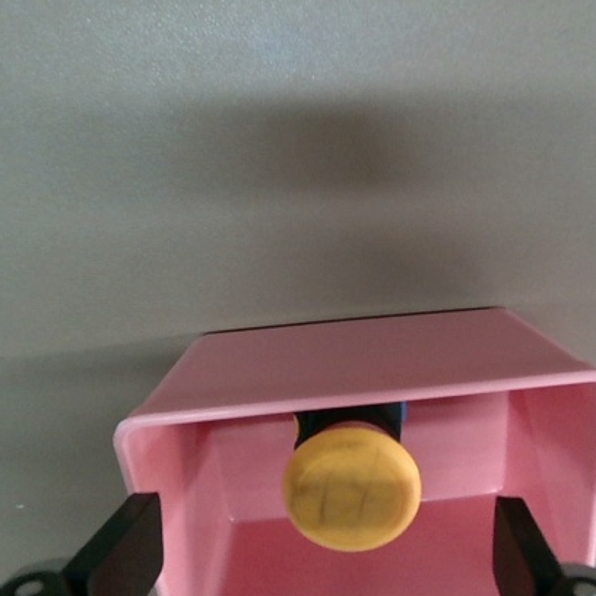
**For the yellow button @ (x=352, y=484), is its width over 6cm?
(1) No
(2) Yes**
(1)

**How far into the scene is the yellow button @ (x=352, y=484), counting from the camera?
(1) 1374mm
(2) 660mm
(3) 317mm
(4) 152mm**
(4)

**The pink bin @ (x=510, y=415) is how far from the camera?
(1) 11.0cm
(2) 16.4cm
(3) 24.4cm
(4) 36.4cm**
(3)

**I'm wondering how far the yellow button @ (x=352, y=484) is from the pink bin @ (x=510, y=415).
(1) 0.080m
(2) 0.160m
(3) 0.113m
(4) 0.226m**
(3)

